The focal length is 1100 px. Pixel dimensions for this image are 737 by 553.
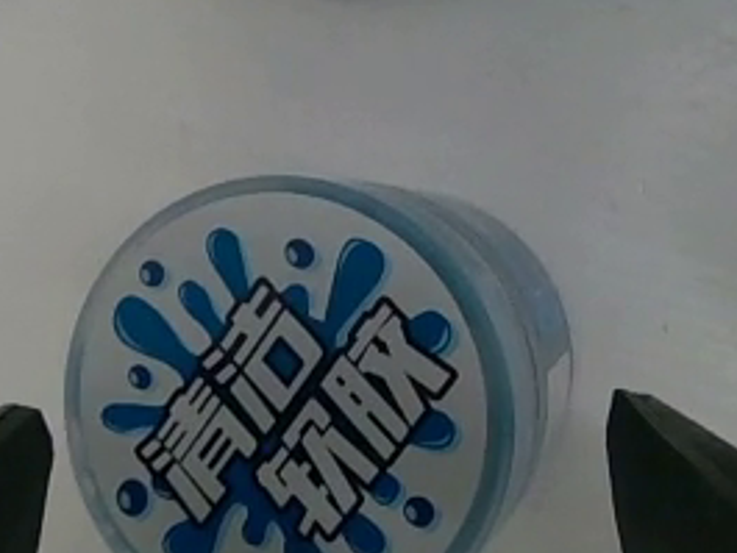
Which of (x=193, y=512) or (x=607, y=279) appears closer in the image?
(x=193, y=512)

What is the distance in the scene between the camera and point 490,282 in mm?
143

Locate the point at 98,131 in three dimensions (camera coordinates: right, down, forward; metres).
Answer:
(-0.056, -0.030, 0.227)

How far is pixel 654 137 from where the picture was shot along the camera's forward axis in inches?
7.72

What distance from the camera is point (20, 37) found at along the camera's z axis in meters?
0.232

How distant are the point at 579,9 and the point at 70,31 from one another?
0.104 meters

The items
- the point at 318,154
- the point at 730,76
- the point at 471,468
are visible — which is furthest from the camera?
the point at 318,154

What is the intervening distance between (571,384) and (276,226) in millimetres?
79

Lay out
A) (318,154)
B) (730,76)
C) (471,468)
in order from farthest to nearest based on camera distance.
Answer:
(318,154), (730,76), (471,468)

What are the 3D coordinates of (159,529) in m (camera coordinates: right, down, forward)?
(-0.029, 0.035, 0.151)

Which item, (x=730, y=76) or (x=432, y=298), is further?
(x=730, y=76)

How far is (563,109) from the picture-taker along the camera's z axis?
0.200 m

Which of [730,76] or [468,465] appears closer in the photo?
[468,465]

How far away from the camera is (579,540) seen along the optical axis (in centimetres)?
20.3

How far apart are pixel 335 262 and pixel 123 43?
10.6 cm

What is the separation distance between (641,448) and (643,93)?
84mm

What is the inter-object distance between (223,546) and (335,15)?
0.109 metres

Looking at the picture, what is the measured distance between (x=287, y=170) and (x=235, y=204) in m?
0.072

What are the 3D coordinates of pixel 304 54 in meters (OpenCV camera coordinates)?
(-0.012, -0.043, 0.214)

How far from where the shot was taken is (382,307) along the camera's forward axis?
14.0 centimetres

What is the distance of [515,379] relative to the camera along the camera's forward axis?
140mm

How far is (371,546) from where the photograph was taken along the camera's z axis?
14.2cm

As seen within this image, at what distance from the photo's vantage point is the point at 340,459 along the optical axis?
14.3 centimetres
